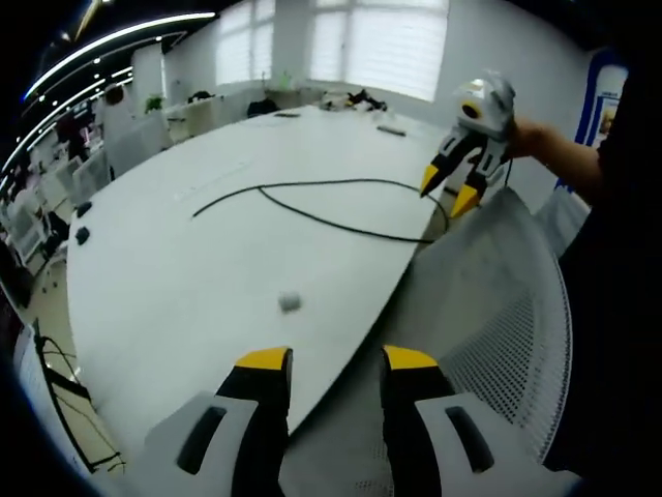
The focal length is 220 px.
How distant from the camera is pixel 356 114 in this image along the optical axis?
1.366 metres

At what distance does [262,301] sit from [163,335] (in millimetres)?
182

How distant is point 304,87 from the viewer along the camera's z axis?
2.070 m

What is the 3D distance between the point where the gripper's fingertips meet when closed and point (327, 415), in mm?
182

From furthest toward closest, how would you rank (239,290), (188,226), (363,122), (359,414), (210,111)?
(210,111), (363,122), (188,226), (239,290), (359,414)

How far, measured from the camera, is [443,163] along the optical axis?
24.9cm

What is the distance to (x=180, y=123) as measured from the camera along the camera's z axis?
9.454 feet

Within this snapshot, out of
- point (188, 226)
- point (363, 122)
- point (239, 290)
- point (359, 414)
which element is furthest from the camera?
point (363, 122)

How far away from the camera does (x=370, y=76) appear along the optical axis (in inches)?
71.27

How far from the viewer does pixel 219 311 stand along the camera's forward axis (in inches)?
11.83

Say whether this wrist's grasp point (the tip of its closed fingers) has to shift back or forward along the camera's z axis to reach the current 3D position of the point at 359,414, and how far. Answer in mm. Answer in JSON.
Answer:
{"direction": "forward", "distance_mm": 106}

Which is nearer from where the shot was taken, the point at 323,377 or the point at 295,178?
the point at 323,377

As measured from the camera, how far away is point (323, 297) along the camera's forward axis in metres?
0.341

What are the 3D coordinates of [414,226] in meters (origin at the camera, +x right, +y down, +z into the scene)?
(0.190, -0.058, 0.493)

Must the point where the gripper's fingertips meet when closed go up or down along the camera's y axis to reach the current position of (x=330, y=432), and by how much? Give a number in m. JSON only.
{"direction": "down", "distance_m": 0.165}

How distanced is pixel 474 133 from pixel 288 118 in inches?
47.35

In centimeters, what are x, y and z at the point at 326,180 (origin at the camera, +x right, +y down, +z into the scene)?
(-2.1, -19.7, 59.6)

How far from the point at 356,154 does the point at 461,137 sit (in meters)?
0.576

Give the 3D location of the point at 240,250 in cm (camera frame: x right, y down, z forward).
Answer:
(-17.7, -0.1, 39.0)

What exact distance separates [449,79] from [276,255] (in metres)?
2.342

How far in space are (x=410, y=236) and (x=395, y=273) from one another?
119 millimetres

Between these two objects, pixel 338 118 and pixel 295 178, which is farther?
pixel 338 118

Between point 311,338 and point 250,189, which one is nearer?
point 311,338

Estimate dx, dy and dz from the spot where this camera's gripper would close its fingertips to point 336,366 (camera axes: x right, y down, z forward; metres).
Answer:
(0.000, 0.097, 0.152)

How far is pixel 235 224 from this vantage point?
17.26 inches

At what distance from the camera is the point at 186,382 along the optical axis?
212 mm

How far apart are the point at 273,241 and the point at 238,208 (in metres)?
0.149
